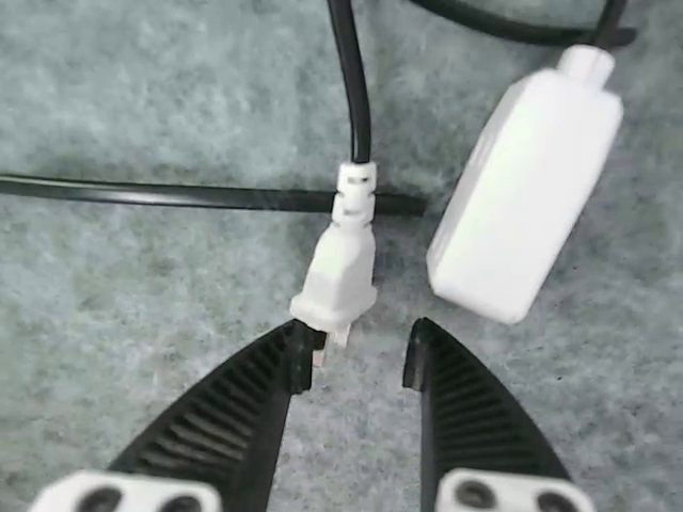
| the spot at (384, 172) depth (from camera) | 12.0 cm |
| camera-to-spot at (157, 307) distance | 13.5 cm |
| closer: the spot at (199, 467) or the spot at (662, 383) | the spot at (199, 467) |
